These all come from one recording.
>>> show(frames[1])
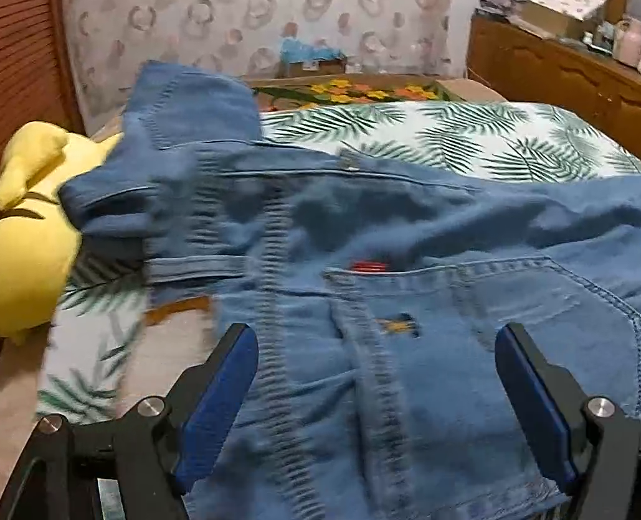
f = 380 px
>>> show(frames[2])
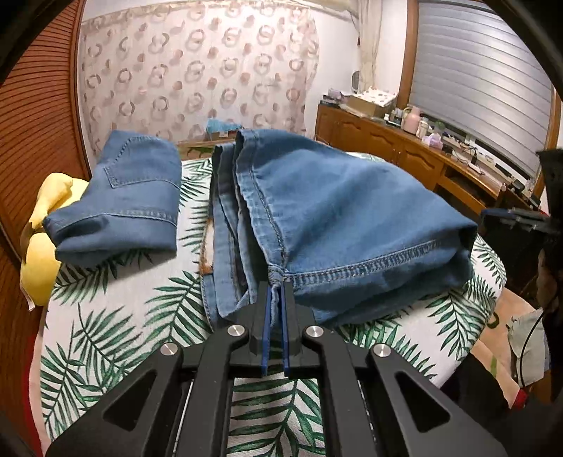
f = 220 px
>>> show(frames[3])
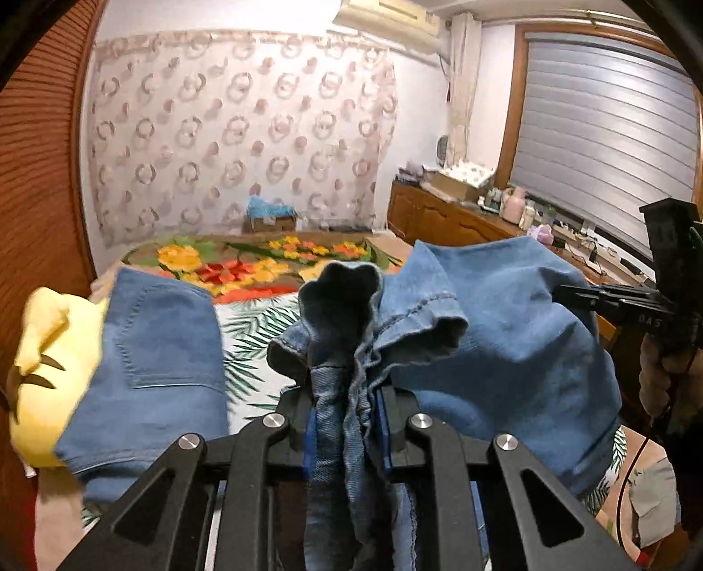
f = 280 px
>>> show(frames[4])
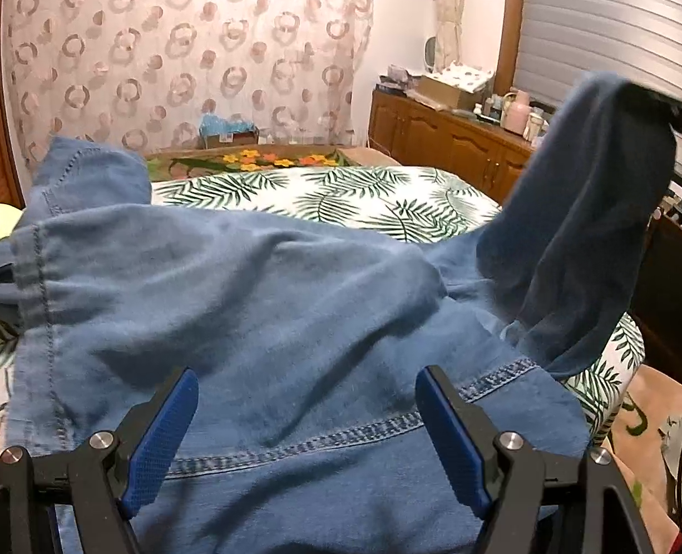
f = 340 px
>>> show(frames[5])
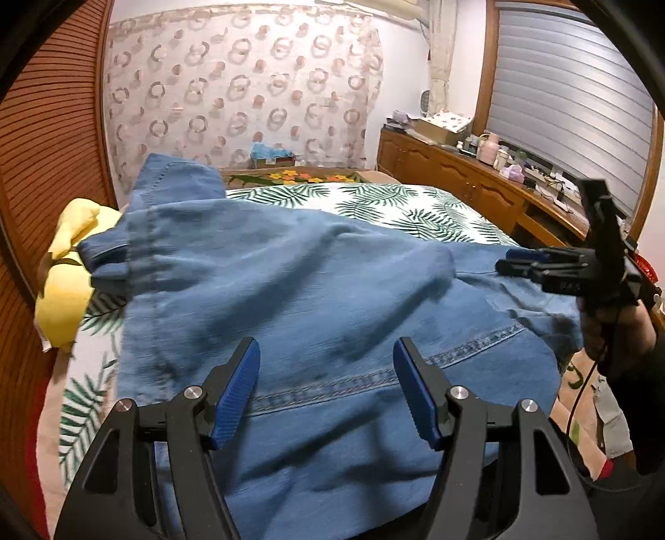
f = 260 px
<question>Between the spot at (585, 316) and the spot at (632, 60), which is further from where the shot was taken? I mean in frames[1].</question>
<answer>spot at (632, 60)</answer>
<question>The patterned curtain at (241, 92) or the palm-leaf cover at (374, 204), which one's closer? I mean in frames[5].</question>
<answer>palm-leaf cover</answer>
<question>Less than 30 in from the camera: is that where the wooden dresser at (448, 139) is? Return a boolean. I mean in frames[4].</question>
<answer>false</answer>
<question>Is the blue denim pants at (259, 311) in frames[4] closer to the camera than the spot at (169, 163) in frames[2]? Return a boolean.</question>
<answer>true</answer>
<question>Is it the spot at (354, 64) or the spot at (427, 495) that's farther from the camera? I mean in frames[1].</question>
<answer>spot at (354, 64)</answer>
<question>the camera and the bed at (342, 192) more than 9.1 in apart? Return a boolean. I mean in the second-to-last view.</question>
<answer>true</answer>
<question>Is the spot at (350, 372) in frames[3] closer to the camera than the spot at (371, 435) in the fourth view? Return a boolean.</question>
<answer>true</answer>
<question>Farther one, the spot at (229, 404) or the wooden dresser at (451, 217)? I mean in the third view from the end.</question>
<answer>wooden dresser at (451, 217)</answer>
